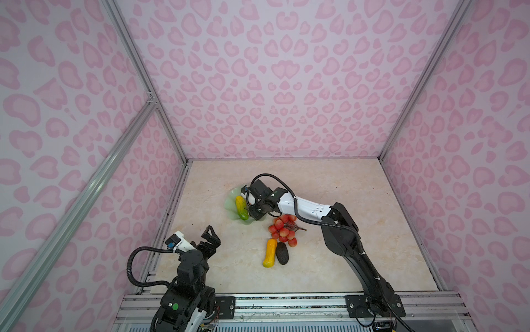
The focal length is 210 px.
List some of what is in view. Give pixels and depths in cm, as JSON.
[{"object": "dark fake avocado", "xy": [281, 247], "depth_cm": 86.8}]
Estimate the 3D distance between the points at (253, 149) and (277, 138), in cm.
15.8
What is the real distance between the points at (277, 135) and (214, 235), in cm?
65.4
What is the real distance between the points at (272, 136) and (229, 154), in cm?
29.3
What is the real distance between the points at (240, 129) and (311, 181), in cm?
47.6
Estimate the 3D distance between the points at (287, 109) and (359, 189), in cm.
56.5
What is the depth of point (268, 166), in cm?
120.3
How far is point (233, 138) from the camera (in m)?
1.162
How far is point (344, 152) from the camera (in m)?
1.242
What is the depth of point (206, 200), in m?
1.053
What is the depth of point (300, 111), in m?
1.045
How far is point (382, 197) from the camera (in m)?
1.059
